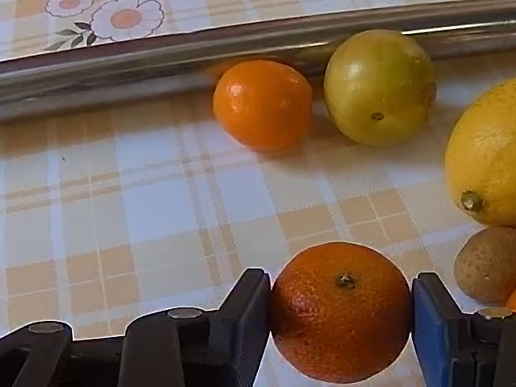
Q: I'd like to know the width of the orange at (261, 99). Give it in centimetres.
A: ~3.9 centimeters
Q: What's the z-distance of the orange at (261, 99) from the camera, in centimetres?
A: ~24.5 centimeters
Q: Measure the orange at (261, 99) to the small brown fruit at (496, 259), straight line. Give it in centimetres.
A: ~10.7 centimeters
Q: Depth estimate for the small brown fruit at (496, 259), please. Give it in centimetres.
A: ~20.7 centimeters
